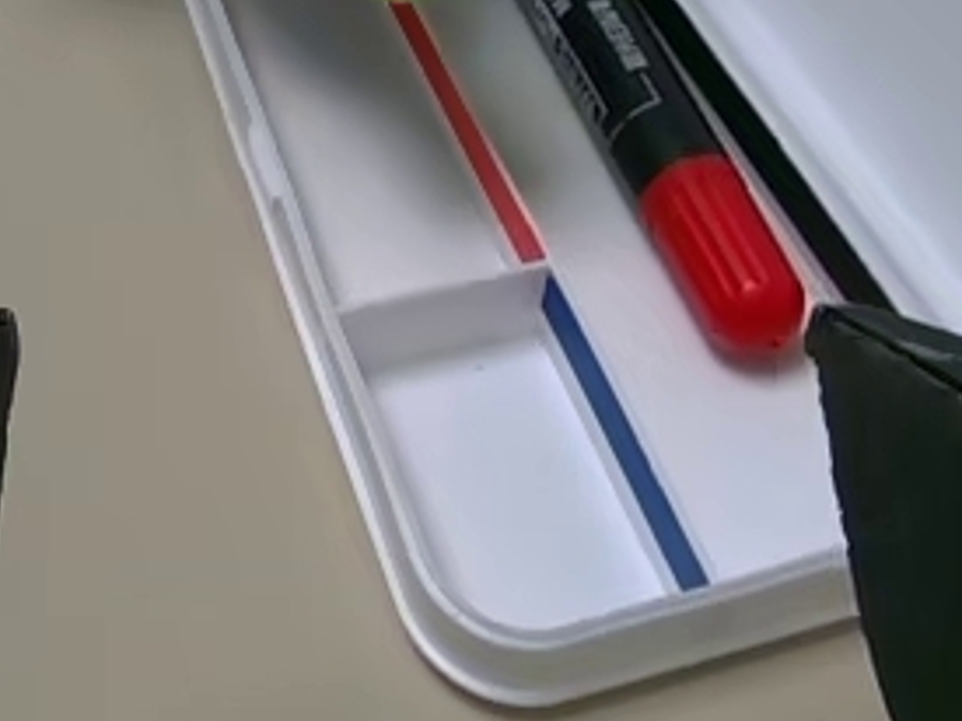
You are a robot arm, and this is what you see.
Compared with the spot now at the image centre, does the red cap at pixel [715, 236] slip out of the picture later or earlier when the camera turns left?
earlier

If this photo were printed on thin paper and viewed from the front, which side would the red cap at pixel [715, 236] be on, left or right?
right

